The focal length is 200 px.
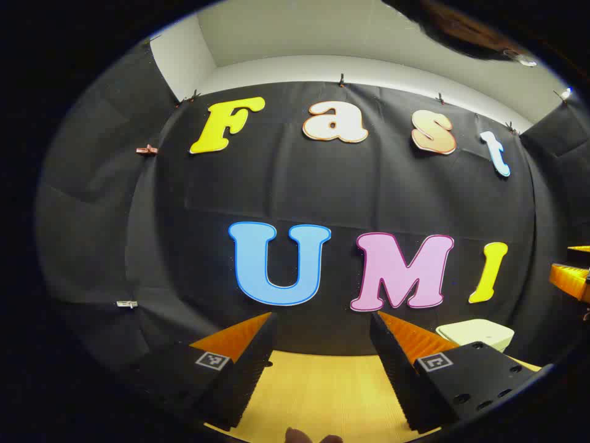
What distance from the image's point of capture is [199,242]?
2.078ft

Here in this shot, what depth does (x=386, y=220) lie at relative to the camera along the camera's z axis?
557 mm

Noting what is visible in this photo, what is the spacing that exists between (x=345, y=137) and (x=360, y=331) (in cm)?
76.4

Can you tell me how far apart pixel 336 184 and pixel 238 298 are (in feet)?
1.762

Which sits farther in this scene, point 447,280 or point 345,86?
point 345,86

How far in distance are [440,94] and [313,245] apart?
3.634ft

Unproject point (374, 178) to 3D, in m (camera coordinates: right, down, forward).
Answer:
(0.248, -0.156, 0.572)

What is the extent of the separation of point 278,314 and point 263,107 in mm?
855

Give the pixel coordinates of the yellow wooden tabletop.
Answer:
(321,387)

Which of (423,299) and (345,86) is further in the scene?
(345,86)

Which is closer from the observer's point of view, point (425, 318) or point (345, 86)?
point (425, 318)

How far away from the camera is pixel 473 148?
0.517 meters

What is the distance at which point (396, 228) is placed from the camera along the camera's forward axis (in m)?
0.551

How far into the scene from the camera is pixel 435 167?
0.545 m

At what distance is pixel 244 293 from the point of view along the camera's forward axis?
0.607m

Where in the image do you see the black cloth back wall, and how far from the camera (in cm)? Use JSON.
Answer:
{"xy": [321, 191], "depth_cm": 59.0}

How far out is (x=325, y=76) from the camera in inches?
27.62

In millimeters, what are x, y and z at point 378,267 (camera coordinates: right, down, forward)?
(254, 163, 548)

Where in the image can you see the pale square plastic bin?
(477, 333)

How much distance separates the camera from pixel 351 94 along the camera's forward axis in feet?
2.055
